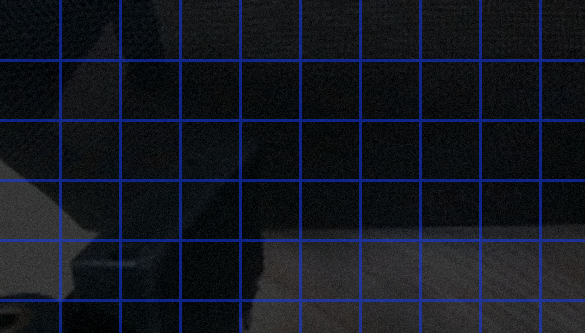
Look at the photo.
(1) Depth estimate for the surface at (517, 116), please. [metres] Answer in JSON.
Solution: {"value_m": 0.106}
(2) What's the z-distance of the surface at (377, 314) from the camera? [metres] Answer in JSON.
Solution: {"value_m": 0.129}
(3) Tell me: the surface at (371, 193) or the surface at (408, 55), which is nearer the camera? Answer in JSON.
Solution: {"value": "surface at (408, 55)"}
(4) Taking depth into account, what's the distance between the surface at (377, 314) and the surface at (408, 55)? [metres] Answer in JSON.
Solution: {"value_m": 0.056}
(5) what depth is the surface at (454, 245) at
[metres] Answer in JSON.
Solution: {"value_m": 0.134}
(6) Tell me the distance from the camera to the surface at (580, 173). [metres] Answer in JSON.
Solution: {"value_m": 0.114}
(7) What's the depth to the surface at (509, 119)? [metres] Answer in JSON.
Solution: {"value_m": 0.107}
